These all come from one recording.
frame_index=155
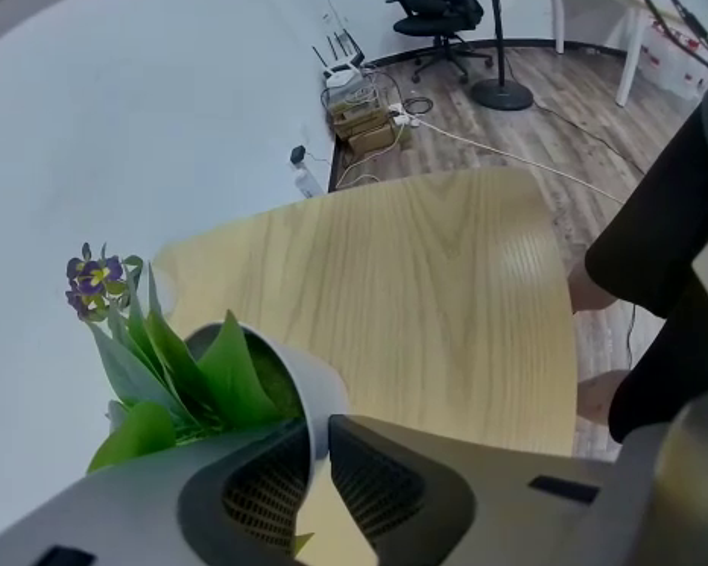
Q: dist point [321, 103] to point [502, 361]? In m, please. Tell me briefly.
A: It comes to 1.655 m.
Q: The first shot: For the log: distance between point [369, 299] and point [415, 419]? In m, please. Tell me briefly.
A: approx 0.106 m
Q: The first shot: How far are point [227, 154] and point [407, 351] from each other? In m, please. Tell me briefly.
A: Approximately 0.735 m.
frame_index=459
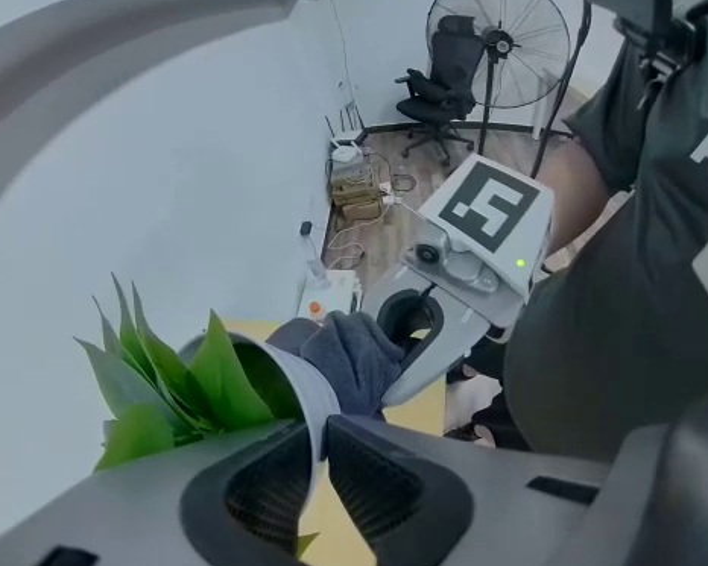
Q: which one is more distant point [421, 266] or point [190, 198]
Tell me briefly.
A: I think point [190, 198].
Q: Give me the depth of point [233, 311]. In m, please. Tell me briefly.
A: 0.674 m.
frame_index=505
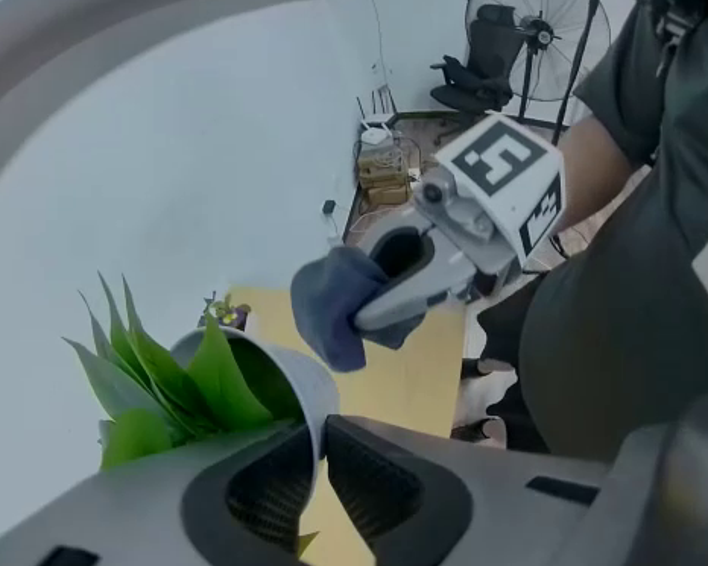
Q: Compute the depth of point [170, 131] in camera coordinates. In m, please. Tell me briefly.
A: 0.372 m.
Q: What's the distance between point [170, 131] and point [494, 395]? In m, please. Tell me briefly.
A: Around 1.560 m.
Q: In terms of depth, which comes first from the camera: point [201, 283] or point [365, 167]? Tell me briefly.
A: point [201, 283]
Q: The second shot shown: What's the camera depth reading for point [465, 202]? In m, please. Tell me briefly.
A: 0.163 m.
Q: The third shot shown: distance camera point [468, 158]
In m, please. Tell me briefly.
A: It's roughly 0.163 m from the lens.
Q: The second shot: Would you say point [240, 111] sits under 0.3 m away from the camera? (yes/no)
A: No.
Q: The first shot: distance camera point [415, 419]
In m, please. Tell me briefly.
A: Approximately 0.155 m.
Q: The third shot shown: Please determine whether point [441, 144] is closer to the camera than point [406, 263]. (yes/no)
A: No.
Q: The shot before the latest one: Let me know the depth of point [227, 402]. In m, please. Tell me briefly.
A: It's about 0.087 m away.
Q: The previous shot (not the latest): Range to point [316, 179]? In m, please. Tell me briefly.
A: It's about 1.462 m away.
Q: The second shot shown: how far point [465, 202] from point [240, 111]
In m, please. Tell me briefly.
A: It's about 0.909 m.
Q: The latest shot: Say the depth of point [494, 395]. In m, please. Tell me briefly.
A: Its depth is about 0.997 m.
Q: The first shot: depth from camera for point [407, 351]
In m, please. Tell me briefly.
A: 0.177 m, roughly.
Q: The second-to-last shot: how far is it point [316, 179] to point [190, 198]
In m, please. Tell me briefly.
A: roughly 1.078 m
